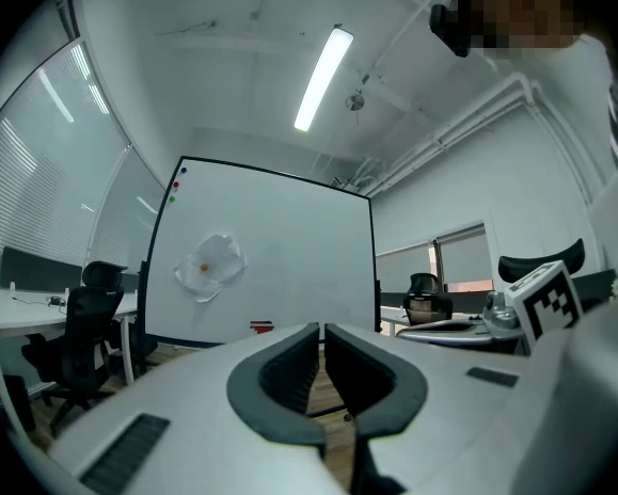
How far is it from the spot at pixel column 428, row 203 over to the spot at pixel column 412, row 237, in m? 0.614
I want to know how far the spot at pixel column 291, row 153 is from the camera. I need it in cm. 287.1
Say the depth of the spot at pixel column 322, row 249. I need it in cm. 85.7
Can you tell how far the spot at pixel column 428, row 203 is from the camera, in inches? 81.9
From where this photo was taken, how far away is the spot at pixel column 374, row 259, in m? 0.967
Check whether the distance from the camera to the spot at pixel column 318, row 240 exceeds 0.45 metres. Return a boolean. True
